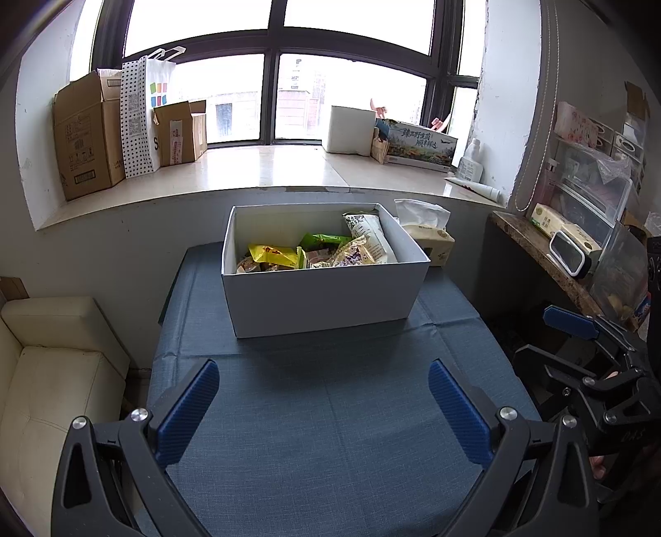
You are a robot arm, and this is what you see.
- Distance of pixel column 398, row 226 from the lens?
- Maybe 431 mm.
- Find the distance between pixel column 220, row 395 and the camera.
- Close to 286 mm.
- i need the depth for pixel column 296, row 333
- Approximately 379 mm.
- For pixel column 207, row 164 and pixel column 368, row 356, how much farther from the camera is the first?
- Pixel column 207, row 164 is 277 mm farther back.
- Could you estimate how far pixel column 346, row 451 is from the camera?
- Its depth is about 250 mm.
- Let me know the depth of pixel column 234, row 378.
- I'd say 309 mm.
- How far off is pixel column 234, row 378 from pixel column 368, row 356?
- ~192 mm
